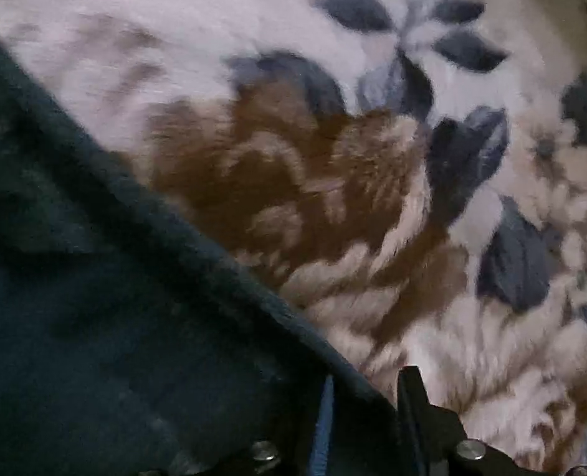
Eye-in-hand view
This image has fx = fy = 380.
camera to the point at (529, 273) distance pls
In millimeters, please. about 129 millimeters
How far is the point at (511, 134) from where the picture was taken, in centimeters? about 12.2 centimeters
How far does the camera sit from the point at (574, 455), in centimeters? about 15.0 centimeters
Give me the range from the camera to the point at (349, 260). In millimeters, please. about 118 millimeters
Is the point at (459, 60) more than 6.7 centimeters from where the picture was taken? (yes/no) yes
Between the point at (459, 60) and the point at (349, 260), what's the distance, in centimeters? about 8.0 centimeters
